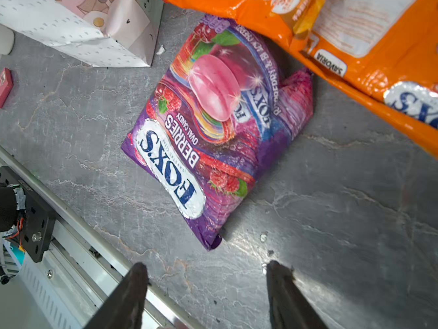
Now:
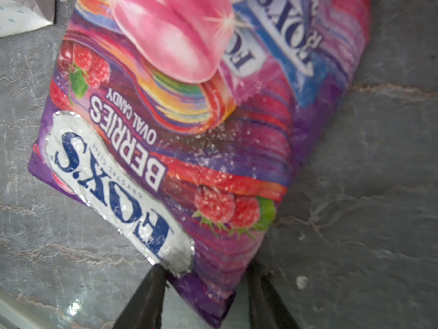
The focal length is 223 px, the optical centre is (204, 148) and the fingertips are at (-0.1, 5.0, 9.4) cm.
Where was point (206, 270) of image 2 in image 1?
[209, 212]
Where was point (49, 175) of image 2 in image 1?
[133, 152]
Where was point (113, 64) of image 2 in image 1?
[183, 102]
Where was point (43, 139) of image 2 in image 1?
[135, 131]
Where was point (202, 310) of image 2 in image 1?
[207, 235]
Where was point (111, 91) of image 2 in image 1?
[179, 114]
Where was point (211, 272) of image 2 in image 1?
[211, 213]
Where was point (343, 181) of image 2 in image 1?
[293, 184]
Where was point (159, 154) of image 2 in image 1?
[197, 150]
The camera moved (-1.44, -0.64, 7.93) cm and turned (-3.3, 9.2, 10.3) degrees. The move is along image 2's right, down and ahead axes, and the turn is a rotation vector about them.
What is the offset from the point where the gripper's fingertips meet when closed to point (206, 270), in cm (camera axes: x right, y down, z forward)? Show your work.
In image 1: (209, 212)
Lens distortion: small
With the camera's turn undone = (209, 212) rotated by (3.3, -9.2, -10.3) degrees = (184, 200)
Parallax in y = 200 − 270 = -70 px
Pixels from centre = 200 − 148 = 52 px
Depth = (focal length × move down − pixels from centre × move ahead) ÷ parallax = (223 × (-0.64) − 52 × 7.93) ÷ (-70) = (-142.72 − 412.36) ÷ (-70) = -555.08 ÷ (-70) = 7.9 cm
Right of the camera ≈ 0.1 cm
Down from the camera ≈ 4.1 cm
Offset = (right, down, depth) − fingertips = (0.1, 4.1, 7.9) − (-0.1, 5.0, 9.4) = (0.2, -0.9, -1.5) cm
Between the fingers? maybe
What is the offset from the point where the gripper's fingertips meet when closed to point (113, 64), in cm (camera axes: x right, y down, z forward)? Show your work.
In image 1: (183, 102)
Lens distortion: small
With the camera's turn undone = (183, 102) rotated by (3.3, -9.2, -10.3) degrees = (136, 95)
Parallax in y = 95 − 64 = 31 px
Pixels from centre = 95 − 148 = -53 px
Depth = (focal length × move down − pixels from centre × move ahead) ÷ parallax = (223 × (-0.64) − (-53) × 7.93) ÷ 31 = (-142.72 − (-420.29)) ÷ 31 = 277.57 ÷ 31 = 9.0 cm
Right of the camera ≈ -3.7 cm
Down from the camera ≈ -3.2 cm
Offset = (right, down, depth) − fingertips = (-3.7, -3.2, 9.0) − (-0.1, 5.0, 9.4) = (-3.6, -8.2, -0.4) cm
Between the fingers? no
